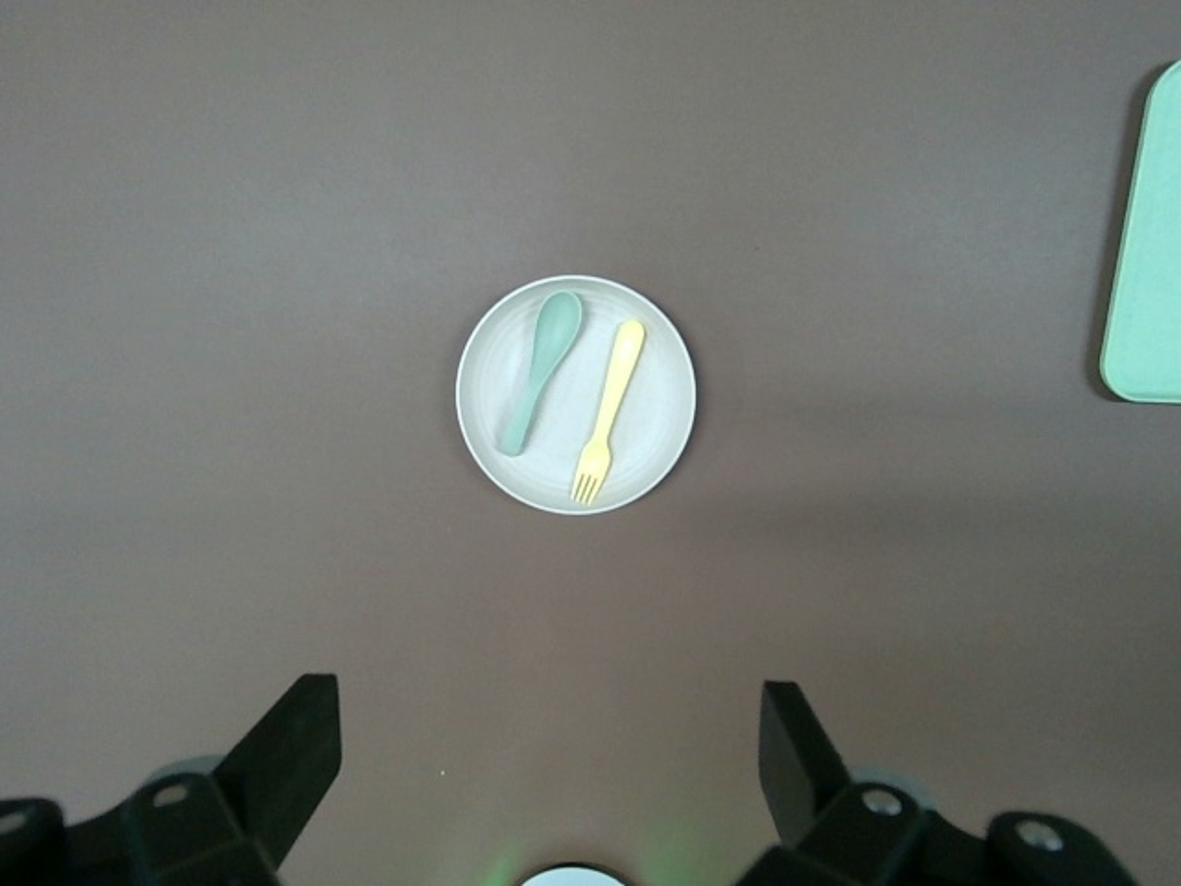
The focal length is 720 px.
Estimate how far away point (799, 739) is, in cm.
12.5
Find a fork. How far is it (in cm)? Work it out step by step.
Location: (593, 469)
Edges: (582, 502), (636, 320)
Size in the image = √((636 - 582)² + (502 - 320)²) = 190 px
Physical size ≈ 16.3 cm
Distance from the camera = focal length × physical size / size in the image = 720 × 16.3 / 190 = 61.8 cm
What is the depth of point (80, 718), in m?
0.688
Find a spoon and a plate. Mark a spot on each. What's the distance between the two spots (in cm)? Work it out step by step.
Spoon: at (560, 318), depth ≈ 58.6 cm
Plate: at (654, 425), depth ≈ 61.4 cm
Gap in the image plane ≈ 11.7 cm
Depth gap = 61.4 - 58.6 = 2.8 cm
Total distance = √(gap in the image plane² + depth gap²) = √(11.7² + 2.8²) = 12.0 cm
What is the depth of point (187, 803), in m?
0.103
